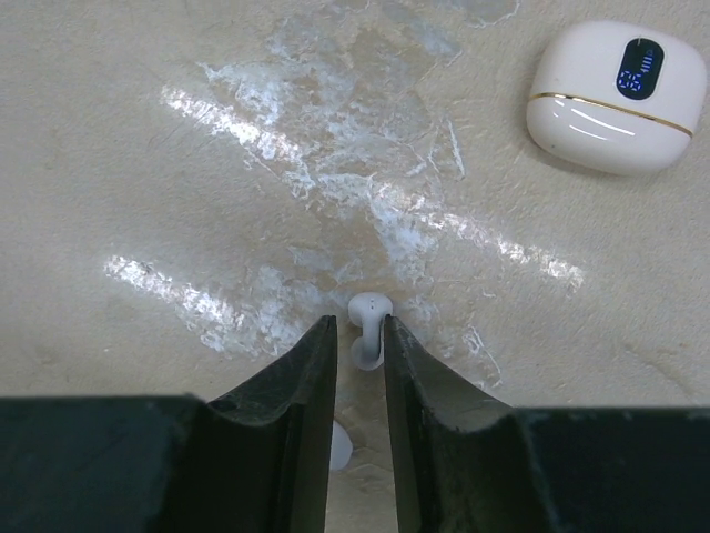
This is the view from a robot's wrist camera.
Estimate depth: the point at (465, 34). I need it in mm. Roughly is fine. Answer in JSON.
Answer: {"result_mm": 156}
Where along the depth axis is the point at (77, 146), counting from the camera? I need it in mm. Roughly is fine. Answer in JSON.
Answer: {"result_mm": 162}
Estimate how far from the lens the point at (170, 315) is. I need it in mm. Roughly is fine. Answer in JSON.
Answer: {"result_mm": 166}
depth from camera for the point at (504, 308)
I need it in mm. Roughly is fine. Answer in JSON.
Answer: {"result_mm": 163}
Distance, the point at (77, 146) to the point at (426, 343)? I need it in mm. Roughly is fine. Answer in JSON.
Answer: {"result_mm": 151}
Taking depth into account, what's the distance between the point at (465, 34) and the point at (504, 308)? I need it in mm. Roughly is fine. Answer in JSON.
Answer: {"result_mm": 100}
